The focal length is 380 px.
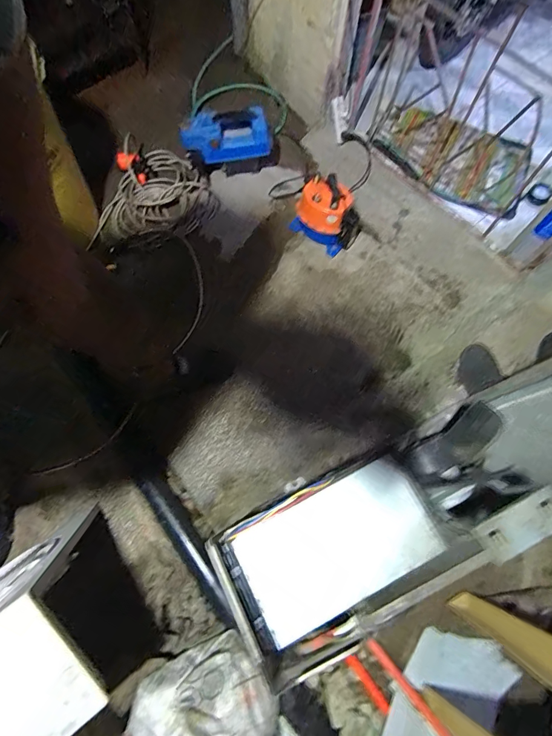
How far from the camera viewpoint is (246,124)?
138.4 centimetres

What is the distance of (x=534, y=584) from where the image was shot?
1007mm

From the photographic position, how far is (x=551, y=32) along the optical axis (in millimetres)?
1578

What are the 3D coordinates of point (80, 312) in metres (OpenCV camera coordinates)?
(-0.600, -0.172, 1.166)

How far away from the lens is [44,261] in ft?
3.760

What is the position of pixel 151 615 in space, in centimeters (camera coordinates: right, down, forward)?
(-32.6, 65.0, 99.4)

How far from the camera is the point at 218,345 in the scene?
1281 millimetres

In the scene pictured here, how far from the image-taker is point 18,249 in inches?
43.62

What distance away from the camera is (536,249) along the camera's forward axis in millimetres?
1187

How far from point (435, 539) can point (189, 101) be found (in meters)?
1.871

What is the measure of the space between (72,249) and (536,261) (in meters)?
1.474

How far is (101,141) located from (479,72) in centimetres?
158.6

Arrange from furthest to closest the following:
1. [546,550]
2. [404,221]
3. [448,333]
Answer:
[404,221] → [448,333] → [546,550]

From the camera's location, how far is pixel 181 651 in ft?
3.133

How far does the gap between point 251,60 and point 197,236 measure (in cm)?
87.4

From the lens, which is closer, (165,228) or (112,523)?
(112,523)

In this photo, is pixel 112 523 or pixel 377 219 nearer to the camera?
pixel 112 523

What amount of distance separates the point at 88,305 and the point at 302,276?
714 mm

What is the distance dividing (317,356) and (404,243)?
1.863 ft

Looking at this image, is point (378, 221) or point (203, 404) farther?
point (378, 221)

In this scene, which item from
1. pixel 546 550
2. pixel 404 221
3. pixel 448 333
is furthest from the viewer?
pixel 404 221

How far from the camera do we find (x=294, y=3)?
1.295m

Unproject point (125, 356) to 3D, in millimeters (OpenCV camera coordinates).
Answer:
(-473, -37, 1194)
